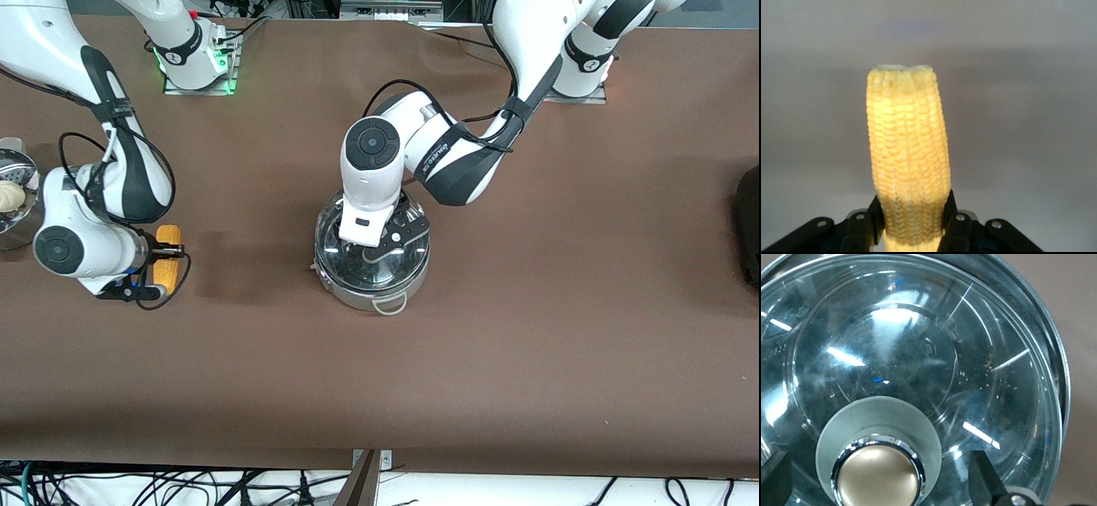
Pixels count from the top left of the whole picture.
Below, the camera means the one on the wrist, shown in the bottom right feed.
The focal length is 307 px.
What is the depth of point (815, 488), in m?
0.18
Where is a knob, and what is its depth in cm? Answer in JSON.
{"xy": [878, 481], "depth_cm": 13.6}
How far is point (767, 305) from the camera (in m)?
0.16
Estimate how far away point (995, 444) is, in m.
0.18
